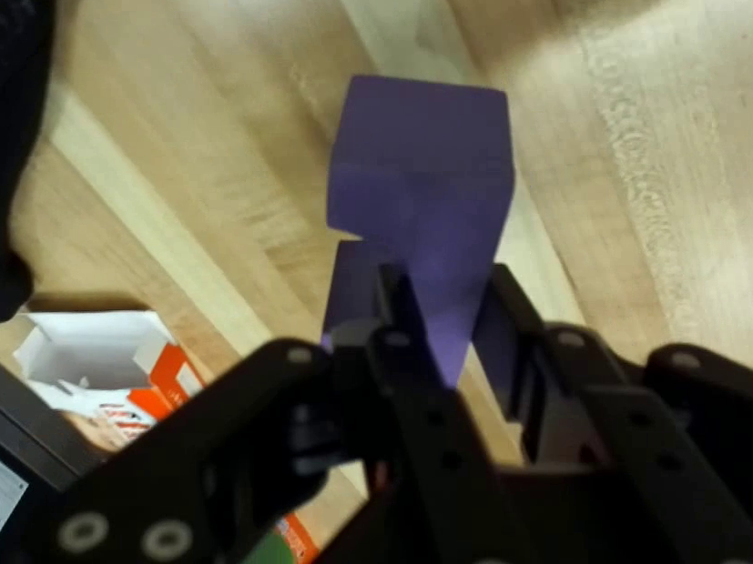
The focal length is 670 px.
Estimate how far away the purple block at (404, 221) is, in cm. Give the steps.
Real size ≈ 3.9 cm
Endpoints: (328, 206), (499, 240)
Apparent size = √((499 - 328)² + (240 - 206)²) = 174 px
Distance = focal length × real size / apparent size = 670 × 3.9 / 174 = 15.0 cm
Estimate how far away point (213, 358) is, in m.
0.334
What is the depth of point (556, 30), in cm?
17.3
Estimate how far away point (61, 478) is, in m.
2.740
